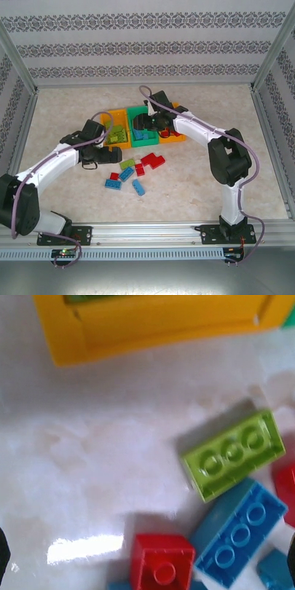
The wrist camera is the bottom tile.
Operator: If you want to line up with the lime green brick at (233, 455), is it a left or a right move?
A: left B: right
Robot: B: right
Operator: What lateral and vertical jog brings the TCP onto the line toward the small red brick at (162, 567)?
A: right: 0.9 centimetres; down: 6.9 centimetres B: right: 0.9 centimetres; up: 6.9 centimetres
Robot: A: right: 0.9 centimetres; down: 6.9 centimetres
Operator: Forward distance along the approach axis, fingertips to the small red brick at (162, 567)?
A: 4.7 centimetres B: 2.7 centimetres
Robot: A: 4.7 centimetres
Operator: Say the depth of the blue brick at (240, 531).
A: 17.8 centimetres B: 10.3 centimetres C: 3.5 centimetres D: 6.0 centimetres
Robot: A: 17.8 centimetres
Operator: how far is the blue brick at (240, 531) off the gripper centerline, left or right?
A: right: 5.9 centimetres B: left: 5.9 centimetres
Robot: A: right: 5.9 centimetres
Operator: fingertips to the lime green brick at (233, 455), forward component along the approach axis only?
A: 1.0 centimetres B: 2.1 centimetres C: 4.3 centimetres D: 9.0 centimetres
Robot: D: 9.0 centimetres
